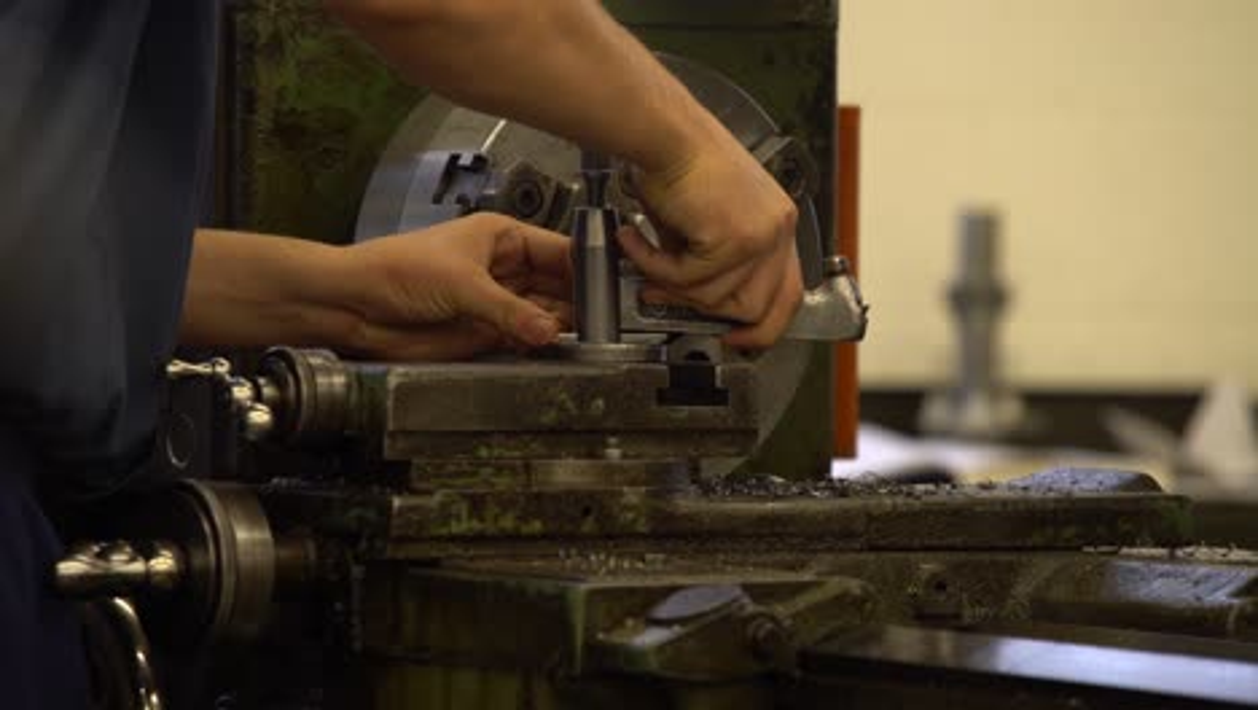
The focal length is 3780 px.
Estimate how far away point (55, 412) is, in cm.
263.8
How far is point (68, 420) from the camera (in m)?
2.647
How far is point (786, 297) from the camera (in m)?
2.875
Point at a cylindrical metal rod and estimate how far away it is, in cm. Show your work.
Location: (598, 256)
Opposite edges: (595, 154), (600, 342)
Size in pixels = sqrt((600 - 595)^2 + (342 - 154)^2) = 188 px
True size: about 14.0 cm
Depth = focal length * true size / size in pixels = 3780 * 14.0 / 188 = 281.5 cm
